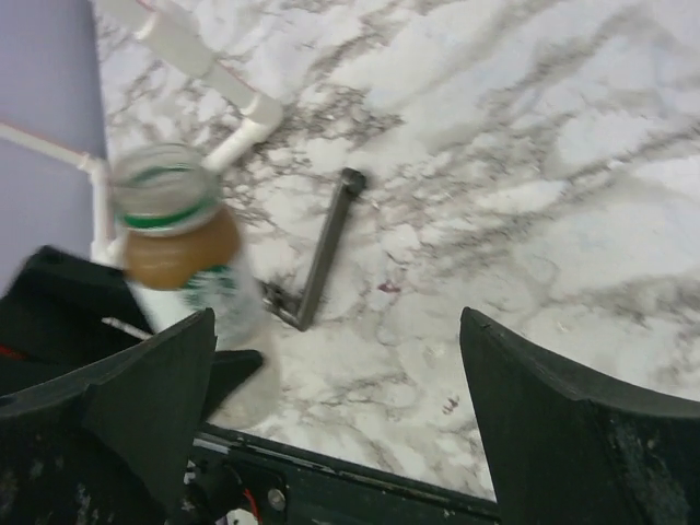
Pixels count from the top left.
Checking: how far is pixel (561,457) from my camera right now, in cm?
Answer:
7.7 cm
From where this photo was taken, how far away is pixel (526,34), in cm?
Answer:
36.2 cm
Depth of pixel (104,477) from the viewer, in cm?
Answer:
8.3 cm
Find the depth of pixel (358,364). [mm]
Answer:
487 mm
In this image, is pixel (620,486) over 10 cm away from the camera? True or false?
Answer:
false
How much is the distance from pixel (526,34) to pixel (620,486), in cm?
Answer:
39.4 cm
